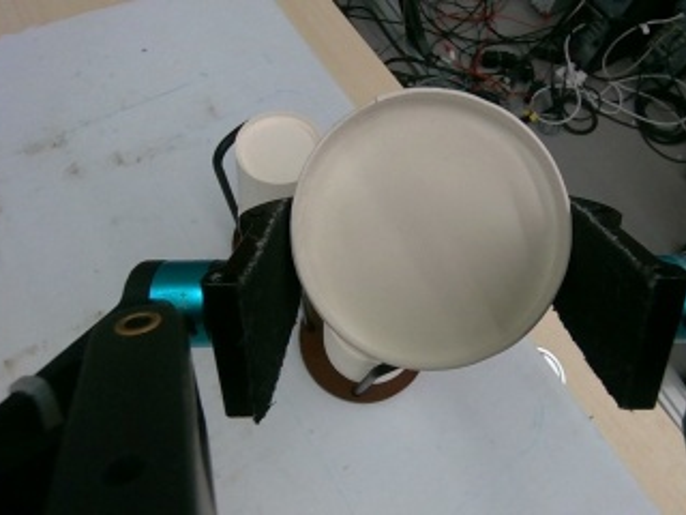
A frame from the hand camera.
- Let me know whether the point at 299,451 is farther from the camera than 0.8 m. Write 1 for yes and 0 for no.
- 0
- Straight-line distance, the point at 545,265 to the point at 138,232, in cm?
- It's about 39.9 cm.
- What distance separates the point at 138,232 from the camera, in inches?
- I'd say 16.8 in.
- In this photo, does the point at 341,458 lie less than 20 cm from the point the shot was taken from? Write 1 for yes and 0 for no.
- 0
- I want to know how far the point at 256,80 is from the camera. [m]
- 0.499 m.
